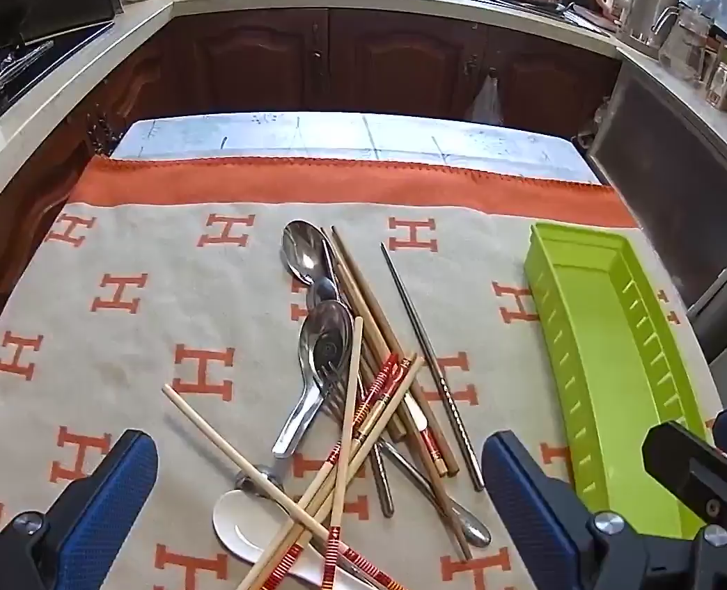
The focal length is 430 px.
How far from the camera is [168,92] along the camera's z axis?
799mm

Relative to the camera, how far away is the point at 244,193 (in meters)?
0.452

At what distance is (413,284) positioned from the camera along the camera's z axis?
37.0 centimetres

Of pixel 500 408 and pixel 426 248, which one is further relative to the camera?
pixel 426 248

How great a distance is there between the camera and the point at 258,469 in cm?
24.6

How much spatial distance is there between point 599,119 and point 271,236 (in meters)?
1.007

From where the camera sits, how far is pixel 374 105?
95.2cm

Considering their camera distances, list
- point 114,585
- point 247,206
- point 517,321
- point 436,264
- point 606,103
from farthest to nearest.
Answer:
point 606,103 > point 247,206 > point 436,264 > point 517,321 > point 114,585

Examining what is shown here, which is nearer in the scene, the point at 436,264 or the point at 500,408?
the point at 500,408

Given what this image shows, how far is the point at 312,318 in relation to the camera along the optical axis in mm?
318

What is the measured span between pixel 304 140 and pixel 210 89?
1.639ft

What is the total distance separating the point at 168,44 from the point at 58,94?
1.621ft

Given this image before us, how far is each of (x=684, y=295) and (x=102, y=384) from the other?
3.115 feet

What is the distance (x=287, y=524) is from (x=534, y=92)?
1.070 metres

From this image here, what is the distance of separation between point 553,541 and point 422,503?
0.186 m

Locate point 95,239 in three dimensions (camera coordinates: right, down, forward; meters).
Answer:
(-0.281, -0.061, 0.386)

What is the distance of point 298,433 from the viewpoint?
26.6 cm

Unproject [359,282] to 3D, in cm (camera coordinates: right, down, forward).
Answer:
(-0.3, -1.1, 36.3)

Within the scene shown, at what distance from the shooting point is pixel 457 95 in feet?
3.086

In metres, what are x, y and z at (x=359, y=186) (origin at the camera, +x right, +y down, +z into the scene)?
(-0.003, -0.122, 0.473)

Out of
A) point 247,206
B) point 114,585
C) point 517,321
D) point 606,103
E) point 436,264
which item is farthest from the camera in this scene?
point 606,103

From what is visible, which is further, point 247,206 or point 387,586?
point 247,206

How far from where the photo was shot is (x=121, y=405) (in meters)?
0.265
